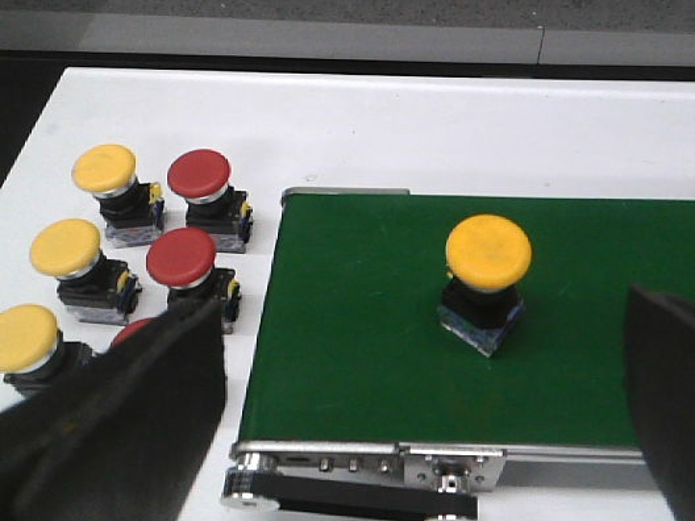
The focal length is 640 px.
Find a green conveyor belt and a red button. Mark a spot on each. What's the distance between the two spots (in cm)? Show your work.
Green conveyor belt: pixel (358, 362), depth: about 32.8 cm
Red button: pixel (179, 258), depth: about 35.9 cm
Offset in the image plane: about 11.4 cm
Depth offset = 35.9 - 32.8 = 3.1 cm
Total distance = sqrt(offset in the image plane^2 + depth offset^2) = sqrt(11.4^2 + 3.1^2) = 11.8 cm
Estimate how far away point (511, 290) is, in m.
0.313
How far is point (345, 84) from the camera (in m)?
0.553
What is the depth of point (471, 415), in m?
0.311
